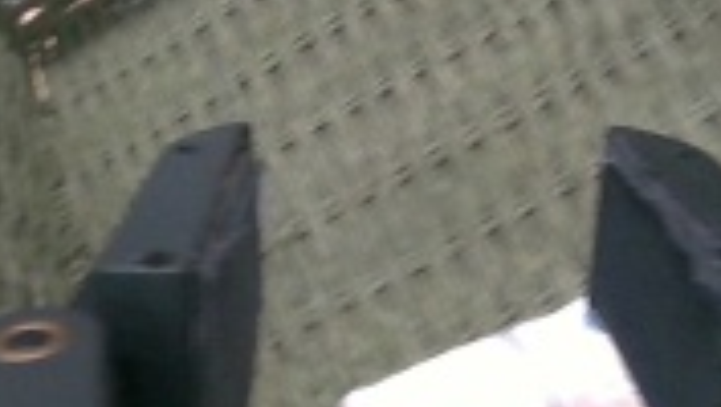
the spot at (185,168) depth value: 4 in
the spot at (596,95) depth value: 9 in
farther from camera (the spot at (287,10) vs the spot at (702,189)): The spot at (287,10)
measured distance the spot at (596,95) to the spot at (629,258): 6 in
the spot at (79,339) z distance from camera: 3 in
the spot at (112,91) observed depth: 11 in
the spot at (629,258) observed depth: 4 in
